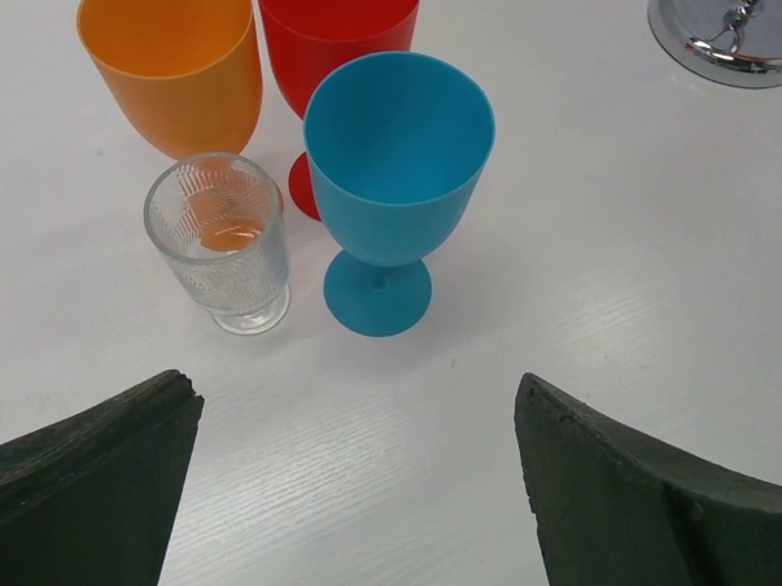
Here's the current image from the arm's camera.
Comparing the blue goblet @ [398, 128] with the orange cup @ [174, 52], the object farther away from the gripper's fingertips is the orange cup.
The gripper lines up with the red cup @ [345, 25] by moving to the left.
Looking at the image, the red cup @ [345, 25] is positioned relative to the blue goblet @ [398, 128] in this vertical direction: up.
